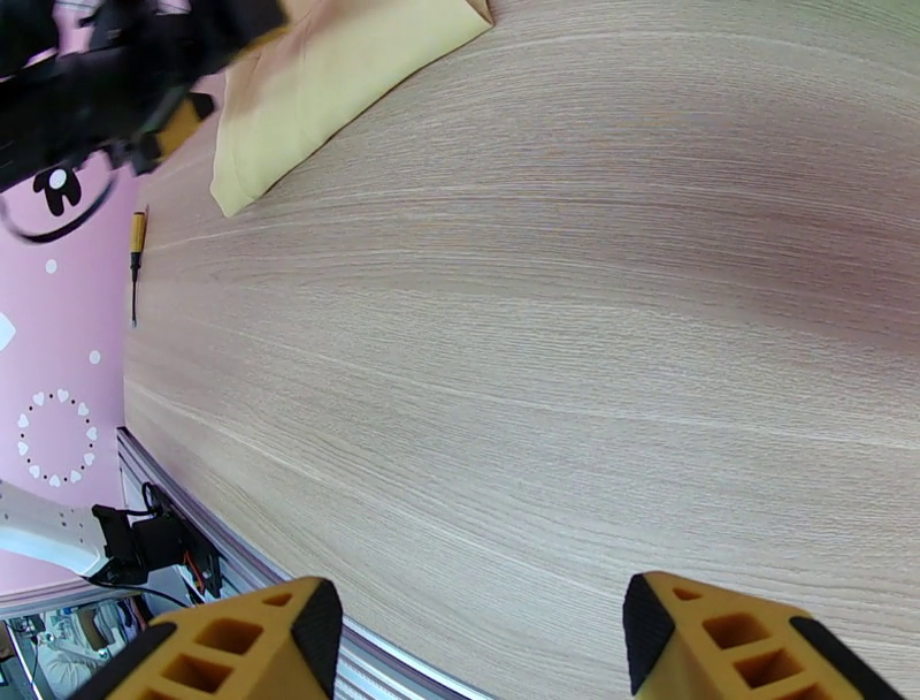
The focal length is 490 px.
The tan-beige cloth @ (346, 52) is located 13 inches from the end effector's fingertips.
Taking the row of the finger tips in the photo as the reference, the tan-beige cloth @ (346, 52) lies above it.
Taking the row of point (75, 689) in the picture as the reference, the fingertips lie above it.
